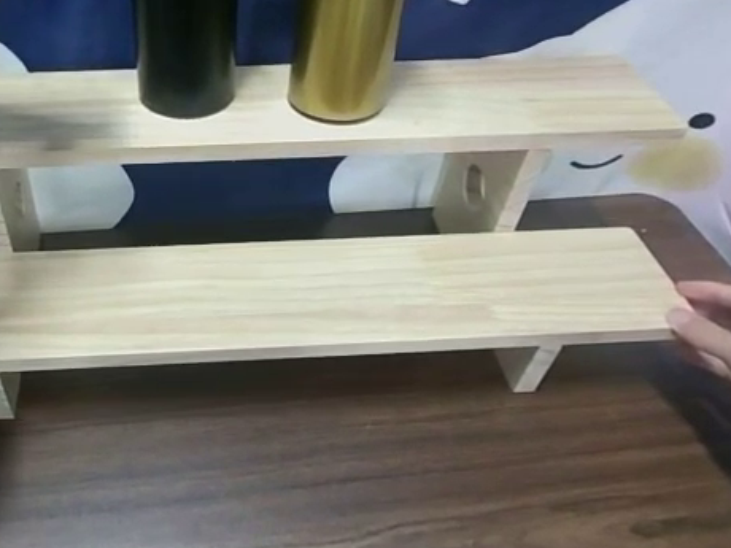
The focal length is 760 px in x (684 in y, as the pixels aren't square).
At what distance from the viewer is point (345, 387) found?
1.847 feet

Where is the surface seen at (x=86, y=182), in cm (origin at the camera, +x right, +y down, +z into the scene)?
(-22.7, -8.2, 59.0)

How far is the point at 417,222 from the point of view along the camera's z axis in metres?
0.73

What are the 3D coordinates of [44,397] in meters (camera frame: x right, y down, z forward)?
(-0.225, 0.099, 0.516)

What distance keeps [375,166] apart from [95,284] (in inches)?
11.12

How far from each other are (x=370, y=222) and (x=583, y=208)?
20.0cm

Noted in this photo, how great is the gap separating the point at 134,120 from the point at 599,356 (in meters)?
0.39

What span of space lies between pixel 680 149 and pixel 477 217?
0.759ft

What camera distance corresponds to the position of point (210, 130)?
18.56 inches

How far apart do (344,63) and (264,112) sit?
0.206 ft

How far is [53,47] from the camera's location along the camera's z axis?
0.51 meters

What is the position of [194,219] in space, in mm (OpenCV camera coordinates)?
(-150, -52, 655)

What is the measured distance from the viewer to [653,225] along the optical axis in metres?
0.75

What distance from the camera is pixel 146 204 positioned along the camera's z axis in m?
0.62

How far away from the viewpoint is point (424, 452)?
53.4 cm

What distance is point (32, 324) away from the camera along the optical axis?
464 millimetres

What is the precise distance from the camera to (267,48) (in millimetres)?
524
